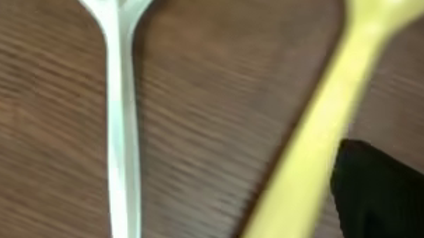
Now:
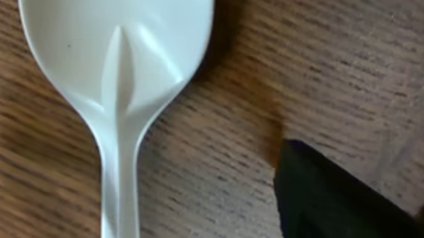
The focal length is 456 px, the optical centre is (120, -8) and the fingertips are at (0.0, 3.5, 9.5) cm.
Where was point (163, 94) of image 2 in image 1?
out of view
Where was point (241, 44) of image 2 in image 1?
out of view
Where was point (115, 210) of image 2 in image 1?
[117, 80]
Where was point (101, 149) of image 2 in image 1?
[107, 35]
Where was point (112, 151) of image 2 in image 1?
[114, 34]
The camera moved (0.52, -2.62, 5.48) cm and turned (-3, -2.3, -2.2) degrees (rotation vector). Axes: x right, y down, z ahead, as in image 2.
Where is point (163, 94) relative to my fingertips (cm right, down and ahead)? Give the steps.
Same point in image 1: out of view, so can't triangulate
Estimated depth: about 8.9 cm
Right of the camera = (x - centre x) * depth / focal length = (163 - 120) * 8.9 / 456 = 0.8 cm
Down from the camera = (y - centre y) * depth / focal length = (94 - (-8)) * 8.9 / 456 = 2.0 cm
Offset = (right, down, depth) - fingertips = (0.8, 2.0, 8.9) - (0.0, 3.5, 9.5) = (0.8, -1.5, -0.6) cm
Between the fingers? maybe
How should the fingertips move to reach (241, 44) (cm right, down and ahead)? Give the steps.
Same point in image 1: out of view, so can't triangulate
Estimated depth: about 9.6 cm
Right of the camera = (x - centre x) * depth / focal length = (241 - 120) * 9.6 / 456 = 2.5 cm
Down from the camera = (y - centre y) * depth / focal length = (44 - (-8)) * 9.6 / 456 = 1.1 cm
Offset = (right, down, depth) - fingertips = (2.5, 1.1, 9.6) - (0.0, 3.5, 9.5) = (2.5, -2.4, 0.1) cm
Between the fingers? no
